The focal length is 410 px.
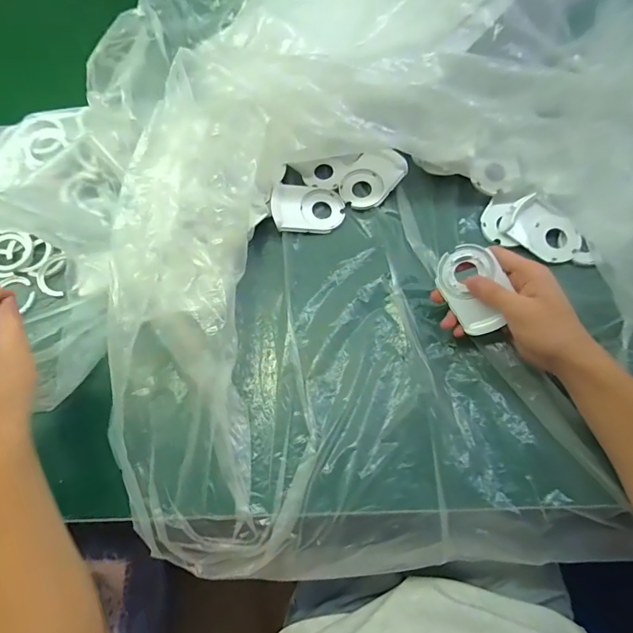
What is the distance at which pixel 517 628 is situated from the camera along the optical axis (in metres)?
0.379

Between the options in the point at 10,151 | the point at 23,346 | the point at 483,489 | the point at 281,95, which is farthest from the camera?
the point at 10,151

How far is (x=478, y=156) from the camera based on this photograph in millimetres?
458

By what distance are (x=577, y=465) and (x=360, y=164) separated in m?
0.386

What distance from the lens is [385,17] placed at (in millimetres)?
399

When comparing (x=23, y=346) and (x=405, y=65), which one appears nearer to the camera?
(x=23, y=346)

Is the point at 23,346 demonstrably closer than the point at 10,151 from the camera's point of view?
Yes

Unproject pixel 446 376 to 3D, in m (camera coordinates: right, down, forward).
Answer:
(0.129, 0.059, 0.405)

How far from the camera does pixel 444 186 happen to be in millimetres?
484

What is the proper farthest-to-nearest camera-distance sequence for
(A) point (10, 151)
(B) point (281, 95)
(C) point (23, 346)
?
(A) point (10, 151), (B) point (281, 95), (C) point (23, 346)

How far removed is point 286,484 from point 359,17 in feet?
1.505

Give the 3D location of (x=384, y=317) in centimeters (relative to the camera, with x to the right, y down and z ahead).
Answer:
(7.1, 0.1, 42.7)

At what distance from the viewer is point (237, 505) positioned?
36.0 centimetres

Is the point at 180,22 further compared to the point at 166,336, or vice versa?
the point at 180,22

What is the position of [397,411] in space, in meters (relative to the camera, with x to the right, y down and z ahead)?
(0.075, 0.088, 0.382)

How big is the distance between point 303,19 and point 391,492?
48.0 centimetres

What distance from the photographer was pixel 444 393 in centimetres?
38.9

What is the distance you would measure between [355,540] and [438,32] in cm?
50.4

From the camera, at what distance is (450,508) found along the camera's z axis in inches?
14.05

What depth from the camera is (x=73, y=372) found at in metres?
0.406

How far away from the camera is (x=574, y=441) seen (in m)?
0.372

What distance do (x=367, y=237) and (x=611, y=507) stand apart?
0.343 meters

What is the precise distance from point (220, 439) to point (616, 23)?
0.592 m
